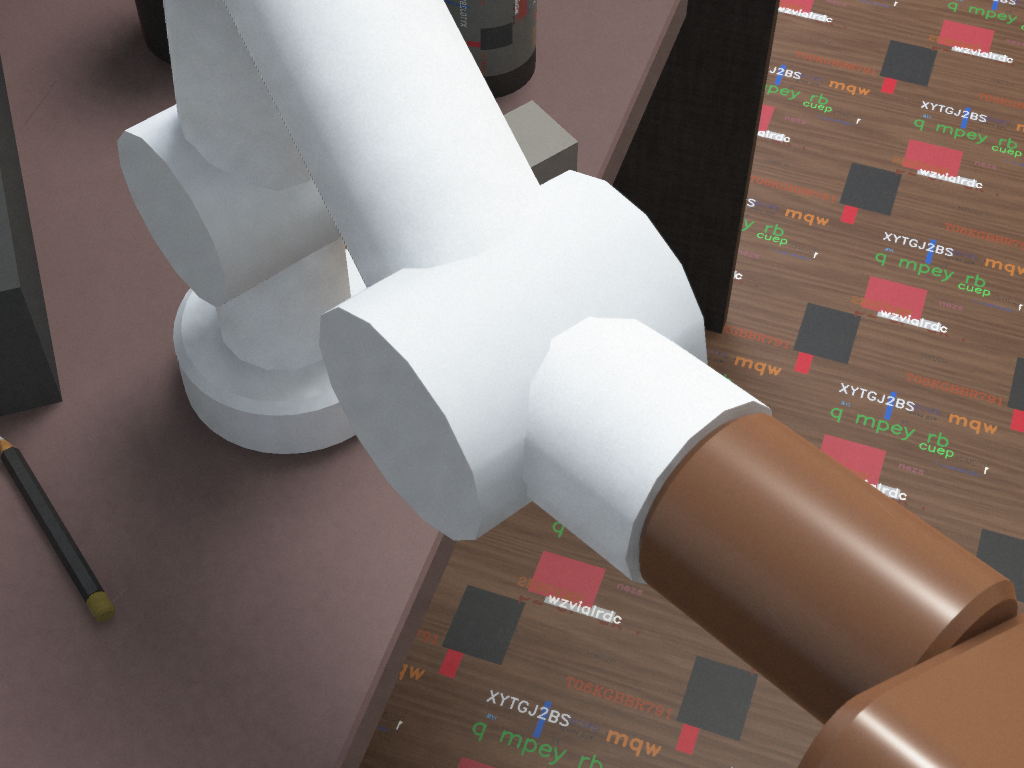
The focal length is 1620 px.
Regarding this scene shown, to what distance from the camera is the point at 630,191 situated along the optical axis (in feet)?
4.626

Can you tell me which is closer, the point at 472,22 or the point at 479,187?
the point at 479,187

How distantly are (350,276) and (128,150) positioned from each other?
0.421 ft

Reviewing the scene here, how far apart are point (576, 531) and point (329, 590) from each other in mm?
244

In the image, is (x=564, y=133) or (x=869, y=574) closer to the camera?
(x=869, y=574)

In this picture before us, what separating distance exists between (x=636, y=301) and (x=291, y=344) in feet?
0.839

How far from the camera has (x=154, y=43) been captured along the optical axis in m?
0.808

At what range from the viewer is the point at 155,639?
24.55 inches

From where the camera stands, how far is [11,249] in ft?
2.115

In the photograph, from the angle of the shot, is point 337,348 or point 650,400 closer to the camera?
point 650,400

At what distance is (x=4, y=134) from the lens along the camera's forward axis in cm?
73.2

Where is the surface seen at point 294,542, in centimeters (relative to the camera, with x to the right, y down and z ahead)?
(-8.7, 6.4, 65.0)

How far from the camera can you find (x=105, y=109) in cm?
80.1

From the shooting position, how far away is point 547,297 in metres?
0.413

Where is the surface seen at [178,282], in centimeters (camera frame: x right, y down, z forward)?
(-15.1, -4.6, 73.3)

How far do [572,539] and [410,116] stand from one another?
0.978 meters

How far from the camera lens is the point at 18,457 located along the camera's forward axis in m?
0.665
